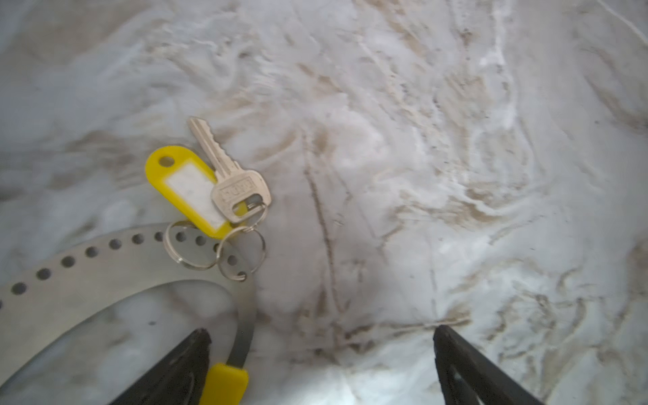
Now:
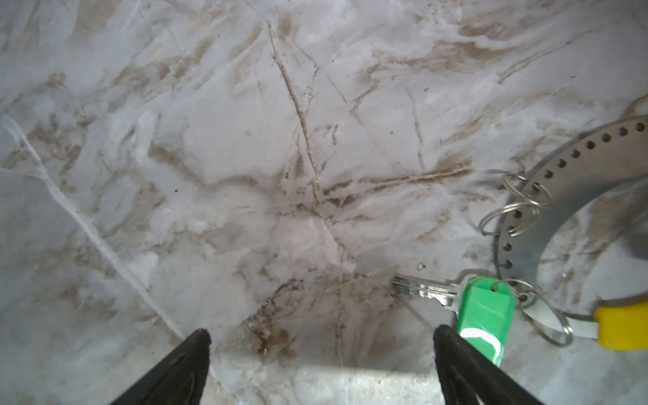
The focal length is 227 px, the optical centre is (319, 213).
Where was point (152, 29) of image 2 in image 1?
[151, 93]
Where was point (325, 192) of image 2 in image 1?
[346, 336]
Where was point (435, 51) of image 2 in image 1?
[449, 205]
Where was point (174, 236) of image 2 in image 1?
hidden
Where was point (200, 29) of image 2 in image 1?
[220, 114]
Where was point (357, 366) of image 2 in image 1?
out of view
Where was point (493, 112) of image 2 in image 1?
[486, 269]
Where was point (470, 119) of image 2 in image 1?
[471, 272]
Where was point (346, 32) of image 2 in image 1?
[378, 166]
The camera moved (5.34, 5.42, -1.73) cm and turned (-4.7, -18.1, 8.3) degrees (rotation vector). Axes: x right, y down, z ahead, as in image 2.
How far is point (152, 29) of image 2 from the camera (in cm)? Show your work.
Match in image 1: (151, 93)
Lens distortion: small, but non-square pixels can throw off triangulation
Estimated depth ≈ 14.2 cm
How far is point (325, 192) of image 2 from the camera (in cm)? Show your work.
Match in image 1: (346, 336)
Lens distortion: small, but non-square pixels can throw off triangulation
Estimated depth ≈ 12.5 cm
